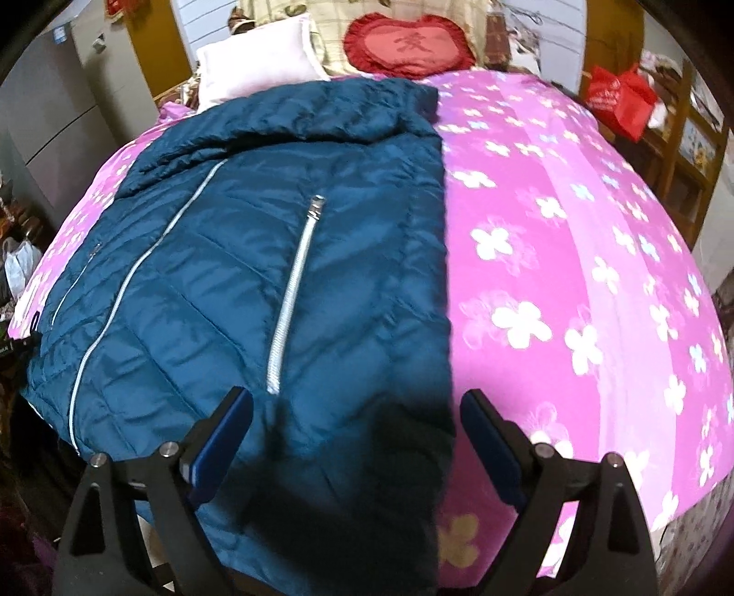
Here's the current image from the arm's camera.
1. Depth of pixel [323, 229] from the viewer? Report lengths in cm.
Roughly 20.3 centimeters from the viewpoint.
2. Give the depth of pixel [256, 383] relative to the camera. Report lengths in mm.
Roughly 149 millimeters.
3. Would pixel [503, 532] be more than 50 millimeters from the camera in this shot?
Yes
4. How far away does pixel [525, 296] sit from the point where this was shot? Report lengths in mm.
Maybe 177 millimeters.
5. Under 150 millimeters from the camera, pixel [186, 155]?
No
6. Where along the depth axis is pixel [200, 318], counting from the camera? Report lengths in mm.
The depth is 169 millimeters.
